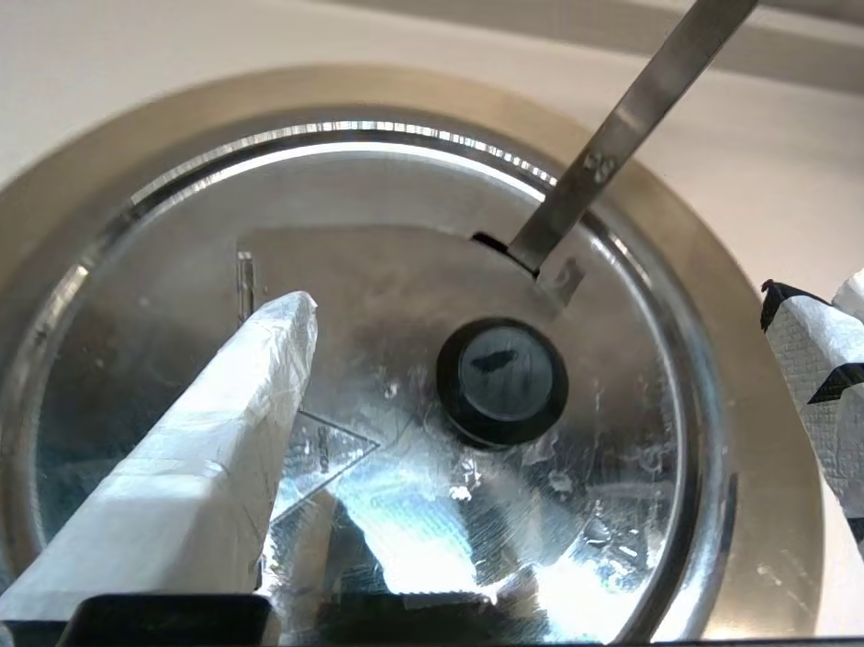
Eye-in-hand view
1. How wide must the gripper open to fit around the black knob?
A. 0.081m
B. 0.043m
B
